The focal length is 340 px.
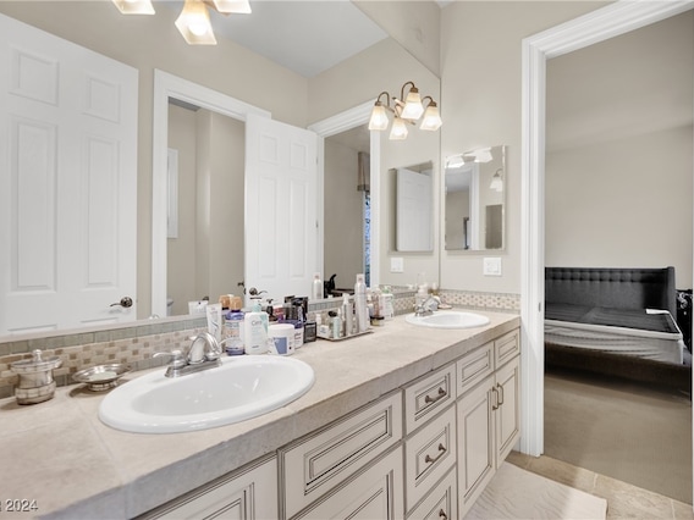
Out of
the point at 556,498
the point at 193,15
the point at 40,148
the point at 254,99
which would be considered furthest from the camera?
the point at 556,498

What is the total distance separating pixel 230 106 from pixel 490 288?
5.58 feet

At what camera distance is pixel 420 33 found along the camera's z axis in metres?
2.14

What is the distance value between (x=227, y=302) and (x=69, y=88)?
0.73 m

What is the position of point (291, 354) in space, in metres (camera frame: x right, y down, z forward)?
(-0.19, 0.33, 1.18)

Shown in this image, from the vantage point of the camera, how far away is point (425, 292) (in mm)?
2108

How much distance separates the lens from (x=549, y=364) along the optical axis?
131 inches

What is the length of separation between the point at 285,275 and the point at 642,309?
14.4 ft

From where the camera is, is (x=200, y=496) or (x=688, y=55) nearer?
(x=200, y=496)

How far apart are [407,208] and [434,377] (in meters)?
1.22

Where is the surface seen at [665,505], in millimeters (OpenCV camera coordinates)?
(1476, 1140, 1524)

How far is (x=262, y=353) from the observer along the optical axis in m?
1.14

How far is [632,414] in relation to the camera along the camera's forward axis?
7.88ft

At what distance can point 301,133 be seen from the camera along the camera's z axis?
5.00 ft

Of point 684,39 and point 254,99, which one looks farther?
point 684,39

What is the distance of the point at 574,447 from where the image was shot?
79.7 inches

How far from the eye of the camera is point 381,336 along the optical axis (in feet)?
4.85

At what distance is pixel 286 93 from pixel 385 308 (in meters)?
1.14

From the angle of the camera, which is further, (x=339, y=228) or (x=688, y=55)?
(x=688, y=55)

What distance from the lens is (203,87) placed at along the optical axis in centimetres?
117

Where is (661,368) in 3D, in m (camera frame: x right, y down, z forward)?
(2.54, 0.87, 2.65)

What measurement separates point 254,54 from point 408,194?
3.87ft

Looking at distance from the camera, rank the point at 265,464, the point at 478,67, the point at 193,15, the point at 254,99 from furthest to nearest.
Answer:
the point at 478,67
the point at 254,99
the point at 193,15
the point at 265,464
